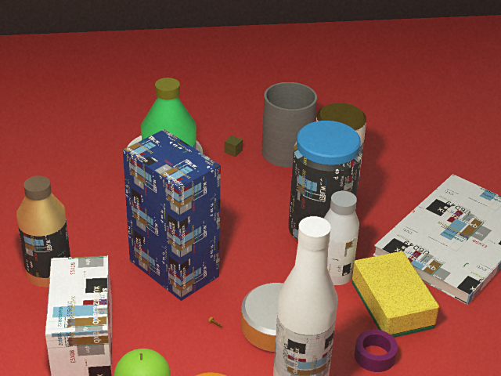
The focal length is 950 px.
narrower than 6 centimetres, the sponge @ (394, 294)?

no

From where this photo was taken, how far away is the sponge @ (394, 294), in centimetres?

The camera is 110.6 centimetres from the sponge @ (394, 294).

What's the biggest dimension of the box @ (173, 212), in centimetres?

around 20.0 centimetres

